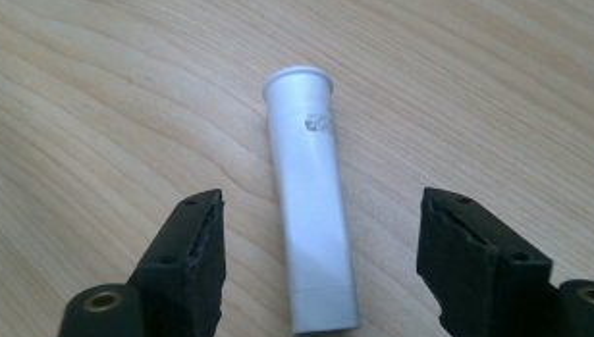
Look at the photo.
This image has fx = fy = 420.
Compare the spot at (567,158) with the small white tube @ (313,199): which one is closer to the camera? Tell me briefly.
Should be the small white tube @ (313,199).

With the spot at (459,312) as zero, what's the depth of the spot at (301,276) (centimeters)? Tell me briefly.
Close to 4.1 cm.

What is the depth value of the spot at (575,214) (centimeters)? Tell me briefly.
Around 15.7 cm.

